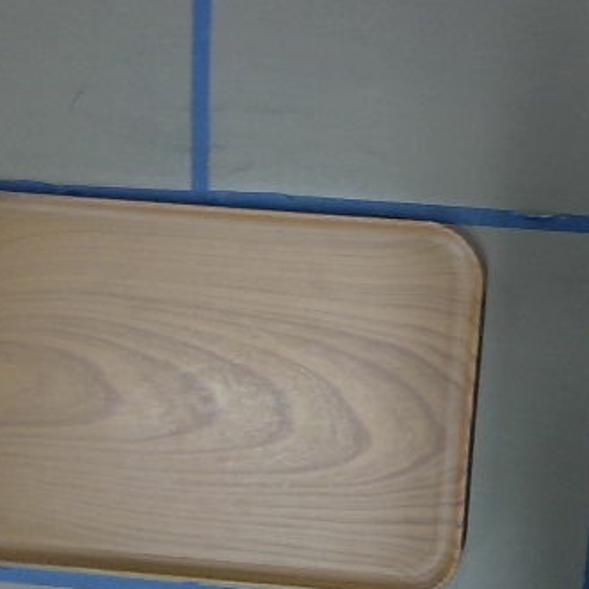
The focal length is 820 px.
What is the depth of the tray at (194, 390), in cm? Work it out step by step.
Real span ≈ 22.3 cm
Edges: (187, 578), (215, 209)
Span in pixels = √((215 - 187)² + (578 - 209)²) = 370 px
Depth = focal length × real span / span in pixels = 820 × 22.3 / 370 = 49.4 cm
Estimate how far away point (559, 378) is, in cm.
47.2
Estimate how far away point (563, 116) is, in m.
0.448
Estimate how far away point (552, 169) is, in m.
0.453
